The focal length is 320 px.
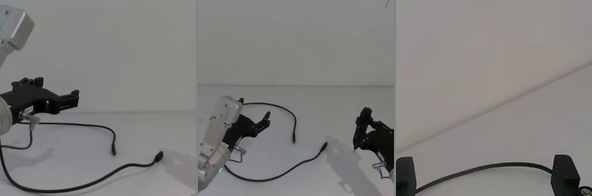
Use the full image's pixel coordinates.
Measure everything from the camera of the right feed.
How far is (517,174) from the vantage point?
378 mm

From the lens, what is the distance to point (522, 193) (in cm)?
34.7

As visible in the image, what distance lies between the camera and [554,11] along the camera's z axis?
1.850ft

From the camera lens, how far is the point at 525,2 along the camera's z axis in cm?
52.3

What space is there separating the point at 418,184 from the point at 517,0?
12.30 inches

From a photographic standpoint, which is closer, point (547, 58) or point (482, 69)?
point (482, 69)

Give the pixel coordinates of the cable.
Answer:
[457,176]

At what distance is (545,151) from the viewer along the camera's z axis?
0.411 metres

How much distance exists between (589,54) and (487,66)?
234 mm

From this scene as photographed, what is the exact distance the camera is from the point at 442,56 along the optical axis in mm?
460

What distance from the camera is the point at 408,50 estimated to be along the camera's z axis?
43.0cm

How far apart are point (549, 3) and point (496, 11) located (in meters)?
0.109

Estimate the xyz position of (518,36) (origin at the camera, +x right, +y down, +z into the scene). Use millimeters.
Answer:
(38, -97, 531)

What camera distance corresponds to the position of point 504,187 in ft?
1.181

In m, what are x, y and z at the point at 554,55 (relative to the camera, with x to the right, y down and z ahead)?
(0.107, -0.073, 0.589)

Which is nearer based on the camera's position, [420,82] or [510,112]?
[420,82]

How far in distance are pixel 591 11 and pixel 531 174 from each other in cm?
36.6

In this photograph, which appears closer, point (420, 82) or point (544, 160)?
point (544, 160)
